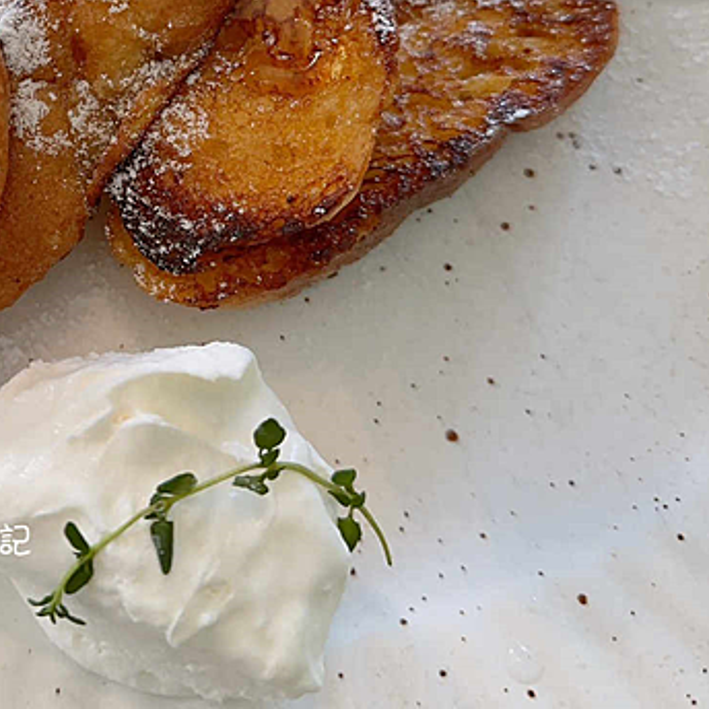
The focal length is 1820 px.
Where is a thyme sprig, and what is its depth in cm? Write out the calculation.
Pixel: (198, 487)
Endpoints: (29, 598), (351, 470)
Span in the image = sqrt((351 - 29)^2 + (598 - 470)^2) = 347 px
Actual span ≈ 4.9 cm
Distance = focal length * actual span / span in the image = 1820 * 4.9 / 347 = 25.7 cm
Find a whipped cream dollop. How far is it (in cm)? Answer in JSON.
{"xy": [114, 473], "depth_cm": 25.9}
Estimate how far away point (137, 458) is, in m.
0.259
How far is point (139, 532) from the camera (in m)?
0.256
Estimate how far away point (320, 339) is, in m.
0.304
